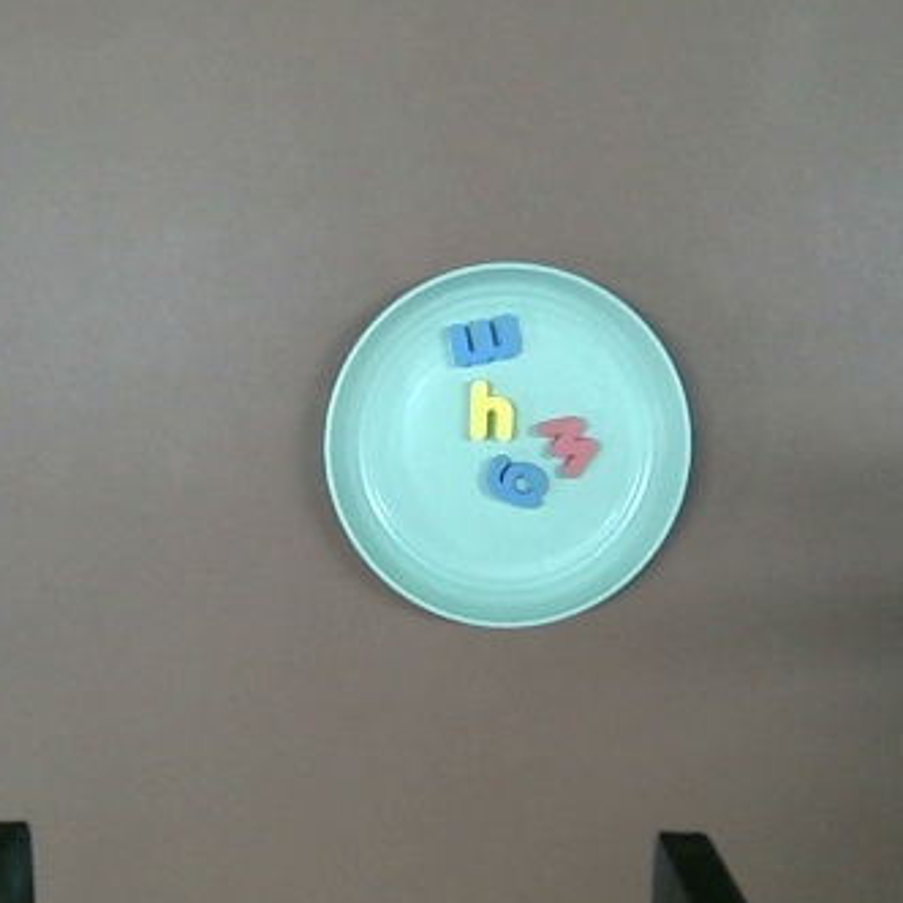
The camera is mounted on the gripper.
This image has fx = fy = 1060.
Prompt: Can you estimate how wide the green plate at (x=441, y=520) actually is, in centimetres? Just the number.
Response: 20.0

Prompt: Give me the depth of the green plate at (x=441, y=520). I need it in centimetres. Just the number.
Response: 60.2

